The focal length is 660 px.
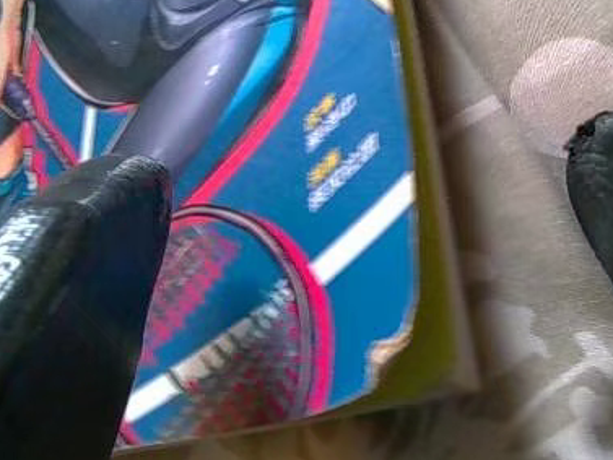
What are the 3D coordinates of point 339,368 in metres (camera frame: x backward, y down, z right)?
(-0.101, 0.021, 0.005)

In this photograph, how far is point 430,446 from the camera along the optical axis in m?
0.11

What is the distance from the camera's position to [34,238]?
7.0 cm

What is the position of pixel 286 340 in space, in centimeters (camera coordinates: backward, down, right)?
(-10.7, 1.7, -0.3)

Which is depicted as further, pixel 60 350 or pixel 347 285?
pixel 347 285

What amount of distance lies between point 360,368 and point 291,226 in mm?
27

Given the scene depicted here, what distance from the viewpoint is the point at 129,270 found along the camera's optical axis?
83 millimetres

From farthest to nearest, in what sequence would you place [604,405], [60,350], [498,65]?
[498,65] > [604,405] > [60,350]

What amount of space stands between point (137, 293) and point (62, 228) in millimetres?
19

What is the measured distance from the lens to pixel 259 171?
0.394 ft

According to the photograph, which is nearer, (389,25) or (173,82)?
(389,25)

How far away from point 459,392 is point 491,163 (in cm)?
3.9

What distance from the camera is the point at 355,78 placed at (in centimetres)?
11.4

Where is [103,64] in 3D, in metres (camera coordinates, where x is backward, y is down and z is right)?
(-0.159, -0.040, -0.048)

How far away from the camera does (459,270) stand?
0.11 meters

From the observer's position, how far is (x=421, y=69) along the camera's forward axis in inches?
4.52

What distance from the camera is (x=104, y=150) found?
14.6cm

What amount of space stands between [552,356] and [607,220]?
25 mm

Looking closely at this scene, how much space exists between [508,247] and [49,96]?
0.12m

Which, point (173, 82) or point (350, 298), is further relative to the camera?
point (173, 82)

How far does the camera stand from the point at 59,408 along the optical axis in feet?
0.22

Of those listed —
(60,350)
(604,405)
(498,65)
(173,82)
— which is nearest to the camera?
(60,350)

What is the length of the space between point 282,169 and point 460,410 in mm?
50
